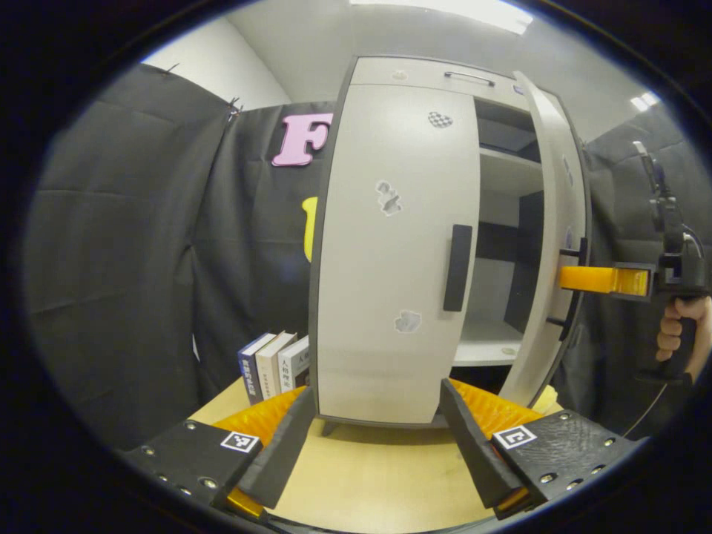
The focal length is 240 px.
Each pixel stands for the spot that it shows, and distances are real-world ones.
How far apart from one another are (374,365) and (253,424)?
0.582 ft

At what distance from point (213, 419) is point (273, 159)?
0.786 metres

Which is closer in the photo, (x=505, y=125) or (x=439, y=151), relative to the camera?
(x=439, y=151)

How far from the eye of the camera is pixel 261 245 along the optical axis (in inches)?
26.94

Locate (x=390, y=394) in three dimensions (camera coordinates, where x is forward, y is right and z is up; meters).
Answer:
(0.241, 0.038, -0.170)

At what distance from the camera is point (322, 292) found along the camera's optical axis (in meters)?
0.239

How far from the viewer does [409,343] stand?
0.764ft

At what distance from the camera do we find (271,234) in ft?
2.232

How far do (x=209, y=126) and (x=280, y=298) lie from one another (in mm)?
786

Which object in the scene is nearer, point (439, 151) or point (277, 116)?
point (439, 151)

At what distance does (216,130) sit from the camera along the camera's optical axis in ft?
2.136

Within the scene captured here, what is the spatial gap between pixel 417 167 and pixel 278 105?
2.761ft

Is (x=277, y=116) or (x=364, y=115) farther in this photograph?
(x=277, y=116)

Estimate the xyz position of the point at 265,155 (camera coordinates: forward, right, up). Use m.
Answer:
(0.679, -0.309, 0.425)

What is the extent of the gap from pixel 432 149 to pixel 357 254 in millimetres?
152

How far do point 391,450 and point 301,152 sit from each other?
2.810 ft

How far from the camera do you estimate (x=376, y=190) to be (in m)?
0.225

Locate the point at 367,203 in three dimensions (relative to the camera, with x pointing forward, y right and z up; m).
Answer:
(0.227, 0.011, 0.071)

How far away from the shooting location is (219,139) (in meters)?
0.669

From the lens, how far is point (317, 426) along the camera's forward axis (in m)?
0.305

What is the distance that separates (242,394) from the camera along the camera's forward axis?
0.347 m

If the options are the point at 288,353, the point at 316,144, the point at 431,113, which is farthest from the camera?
the point at 316,144

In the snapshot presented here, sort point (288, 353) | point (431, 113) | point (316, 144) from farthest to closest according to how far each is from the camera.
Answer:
1. point (316, 144)
2. point (288, 353)
3. point (431, 113)
